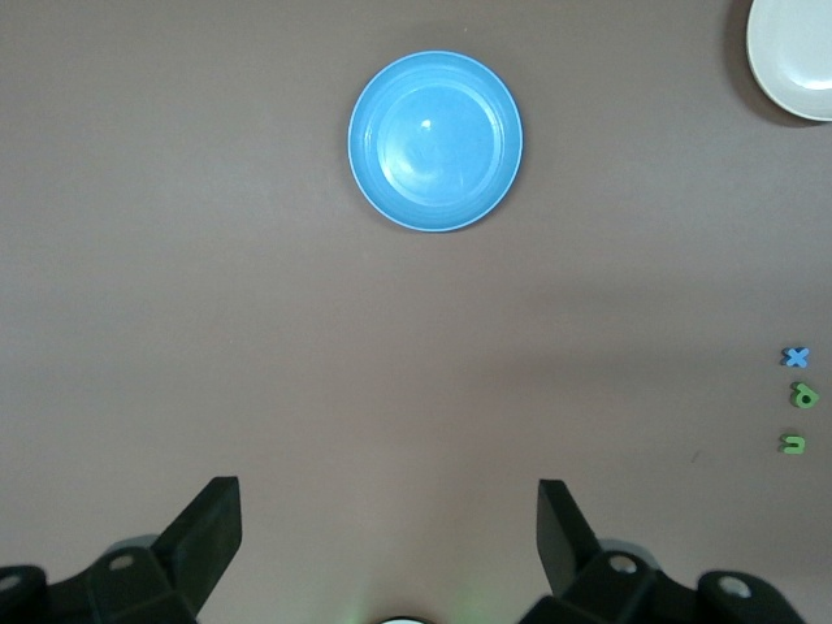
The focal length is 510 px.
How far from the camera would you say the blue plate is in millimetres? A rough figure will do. roughly 590 mm
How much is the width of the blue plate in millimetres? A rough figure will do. roughly 198 mm
